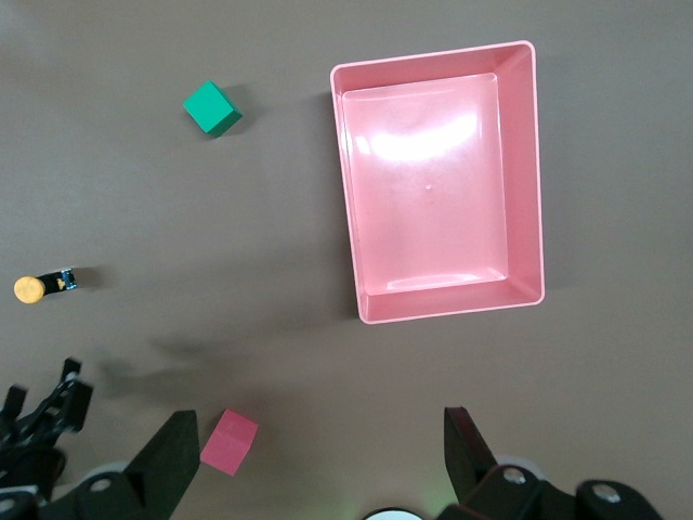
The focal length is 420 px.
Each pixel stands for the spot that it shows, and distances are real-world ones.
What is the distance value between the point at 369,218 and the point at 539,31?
1.130 feet

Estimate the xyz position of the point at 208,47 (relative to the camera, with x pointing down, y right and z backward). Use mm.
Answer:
(-298, -195, -577)

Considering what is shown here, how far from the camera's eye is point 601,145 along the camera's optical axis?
0.597 meters

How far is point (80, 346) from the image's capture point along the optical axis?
66.8 cm

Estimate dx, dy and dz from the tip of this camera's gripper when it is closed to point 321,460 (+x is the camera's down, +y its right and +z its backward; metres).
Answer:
(0.277, -0.037, -0.542)

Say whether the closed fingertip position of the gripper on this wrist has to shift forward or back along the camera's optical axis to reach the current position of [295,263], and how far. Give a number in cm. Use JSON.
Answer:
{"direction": "forward", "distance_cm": 47.4}

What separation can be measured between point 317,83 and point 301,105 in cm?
3.7

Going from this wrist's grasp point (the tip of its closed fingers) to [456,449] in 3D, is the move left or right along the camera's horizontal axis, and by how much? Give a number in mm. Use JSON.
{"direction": "right", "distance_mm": 45}

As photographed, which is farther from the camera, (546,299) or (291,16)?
(546,299)

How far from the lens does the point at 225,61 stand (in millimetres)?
581

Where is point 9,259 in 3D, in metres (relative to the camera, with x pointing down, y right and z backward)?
(-0.003, -0.525, -0.640)

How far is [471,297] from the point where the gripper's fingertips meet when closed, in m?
0.464

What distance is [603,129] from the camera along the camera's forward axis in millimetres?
592

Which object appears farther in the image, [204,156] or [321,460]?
[321,460]

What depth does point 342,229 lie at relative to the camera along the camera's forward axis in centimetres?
62.6

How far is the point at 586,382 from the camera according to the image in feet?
2.201

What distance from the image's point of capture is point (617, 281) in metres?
0.636

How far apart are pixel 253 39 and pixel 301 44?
66 mm

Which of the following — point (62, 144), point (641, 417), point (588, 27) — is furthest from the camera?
point (641, 417)

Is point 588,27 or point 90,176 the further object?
point 90,176

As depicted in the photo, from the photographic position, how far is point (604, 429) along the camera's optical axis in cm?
68.7

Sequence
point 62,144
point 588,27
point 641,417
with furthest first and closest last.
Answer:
point 641,417
point 62,144
point 588,27

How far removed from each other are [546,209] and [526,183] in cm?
9.2

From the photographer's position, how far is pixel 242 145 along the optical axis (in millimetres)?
604

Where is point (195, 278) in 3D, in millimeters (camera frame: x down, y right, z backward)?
(27, -237, -644)

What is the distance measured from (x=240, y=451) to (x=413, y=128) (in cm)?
54.2

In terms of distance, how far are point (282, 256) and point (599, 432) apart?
0.596 meters
